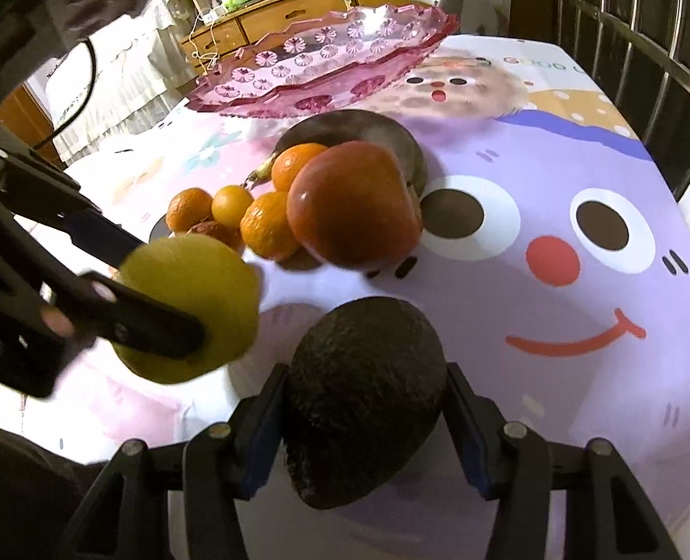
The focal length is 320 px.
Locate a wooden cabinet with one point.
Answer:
(314, 13)

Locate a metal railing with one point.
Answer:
(646, 38)

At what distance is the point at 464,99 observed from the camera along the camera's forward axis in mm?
238

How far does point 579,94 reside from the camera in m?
0.213

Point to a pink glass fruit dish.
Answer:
[329, 64]

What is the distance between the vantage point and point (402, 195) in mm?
127

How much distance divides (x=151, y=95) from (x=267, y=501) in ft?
5.825

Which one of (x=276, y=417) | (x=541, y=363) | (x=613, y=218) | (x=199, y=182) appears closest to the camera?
(x=276, y=417)

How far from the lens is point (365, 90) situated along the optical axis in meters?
0.211

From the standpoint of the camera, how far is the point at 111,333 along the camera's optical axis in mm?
90

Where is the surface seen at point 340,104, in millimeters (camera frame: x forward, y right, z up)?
(224, -6, 141)

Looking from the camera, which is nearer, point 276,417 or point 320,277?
point 276,417

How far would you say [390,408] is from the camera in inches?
3.52

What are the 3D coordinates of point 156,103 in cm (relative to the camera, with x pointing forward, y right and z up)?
(122.3, -99.9, 91.8)

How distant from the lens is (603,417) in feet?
0.321

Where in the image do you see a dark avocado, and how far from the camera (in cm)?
(365, 396), 9.0 cm

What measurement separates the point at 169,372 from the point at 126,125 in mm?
1930

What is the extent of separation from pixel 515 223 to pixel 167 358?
0.196 metres

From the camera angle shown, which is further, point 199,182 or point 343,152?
point 199,182

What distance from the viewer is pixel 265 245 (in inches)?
6.60

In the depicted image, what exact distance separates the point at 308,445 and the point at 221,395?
0.295 ft

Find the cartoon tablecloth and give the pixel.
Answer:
(570,191)
